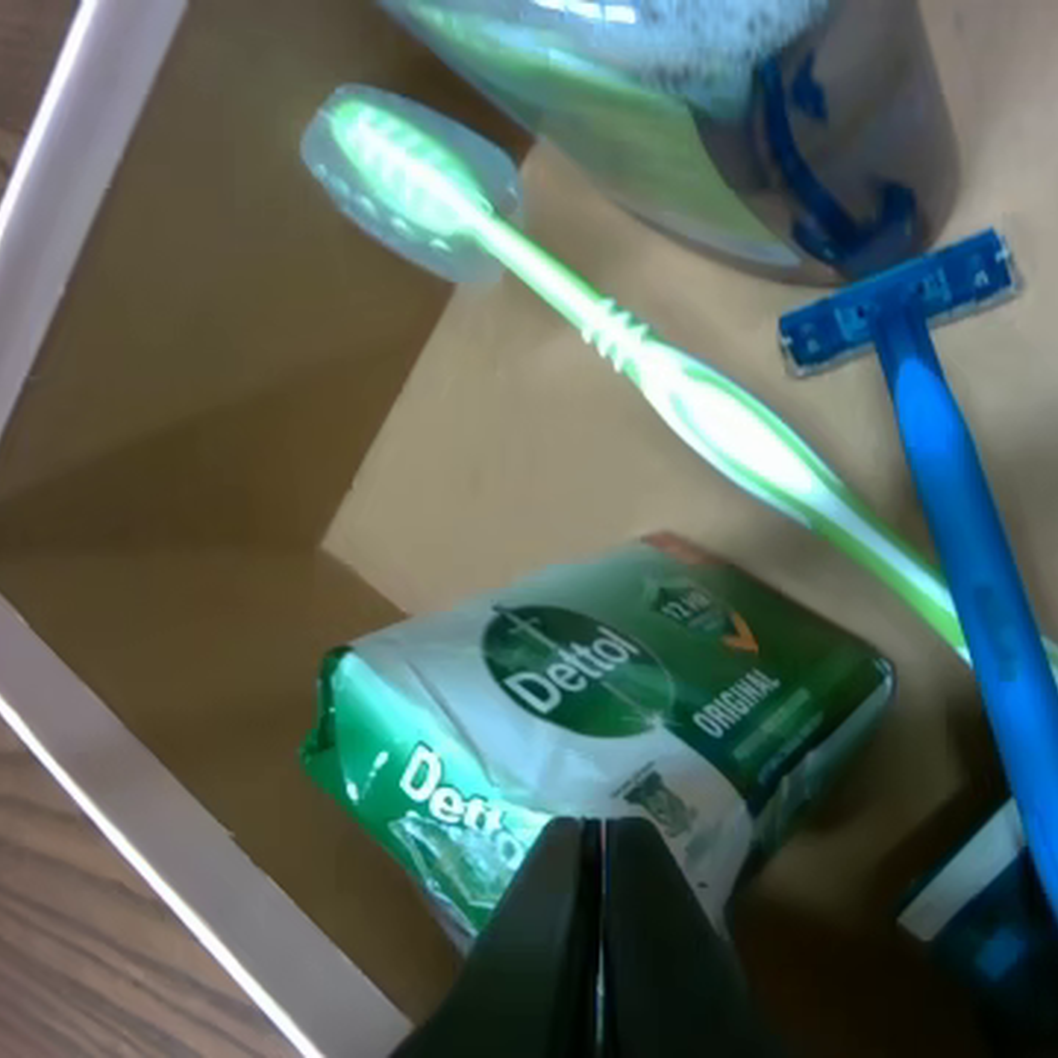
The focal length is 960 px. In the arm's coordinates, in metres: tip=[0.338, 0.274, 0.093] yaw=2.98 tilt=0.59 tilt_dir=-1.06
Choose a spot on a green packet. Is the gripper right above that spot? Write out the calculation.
Green packet: at (630, 689)
Spot straight below the gripper: (659, 816)
Error right in the picture ≈ -0.005 m
Error up in the picture ≈ 0.014 m
Picture right, in the arm's axes = (cos(yaw), sin(yaw)) = (cos(2.98), sin(2.98)) = (-0.987, 0.161)
Picture up, in the arm's axes = (-sin(yaw), cos(yaw)) = (-0.161, -0.987)
Move = error right × picture right + error up × picture up = -0.005 × (-0.987, 0.161) + 0.014 × (-0.161, -0.987) = (0.003, -0.015) m
Goal = tip + move = (0.338, 0.274) + (0.003, -0.015) = (0.341, 0.259) m
Distance to move = √(0.003² + (-0.015)²) = 0.015 m
Lined up (within 0.02 m)? 0.015 < 0.02, so yes
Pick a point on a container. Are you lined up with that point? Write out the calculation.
Container: at (245, 439)
Spot straight below the gripper: (659, 816)
Error right in the picture ≈ -0.101 m
Error up in the picture ≈ 0.054 m
Picture right, in the arm's axes = (cos(yaw), sin(yaw)) = (cos(2.98), sin(2.98)) = (-0.987, 0.161)
Picture up, in the arm's axes = (-sin(yaw), cos(yaw)) = (-0.161, -0.987)
Move = error right × picture right + error up × picture up = -0.101 × (-0.987, 0.161) + 0.054 × (-0.161, -0.987) = (0.091, -0.070) m
Goal = tip + move = (0.338, 0.274) + (0.091, -0.070) = (0.429, 0.204) m
Distance to move = √(0.091² + (-0.070)²) = 0.115 m
Lined up (within 0.02 m)? 0.115 ≥ 0.02, so no
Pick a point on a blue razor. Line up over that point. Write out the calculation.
Blue razor: at (883, 312)
Spot straight below the gripper: (659, 816)
Error right in the picture ≈ 0.020 m
Error up in the picture ≈ 0.075 m
Picture right, in the arm's axes = (cos(yaw), sin(yaw)) = (cos(2.98), sin(2.98)) = (-0.987, 0.161)
Picture up, in the arm's axes = (-sin(yaw), cos(yaw)) = (-0.161, -0.987)
Move = error right × picture right + error up × picture up = 0.020 × (-0.987, 0.161) + 0.075 × (-0.161, -0.987) = (-0.032, -0.071) m
Goal = tip + move = (0.338, 0.274) + (-0.032, -0.071) = (0.306, 0.203) m
Distance to move = √((-0.032)² + (-0.071)²) = 0.078 m
Lined up to begin with (within 0.02 m)? 0.078 ≥ 0.02, so no
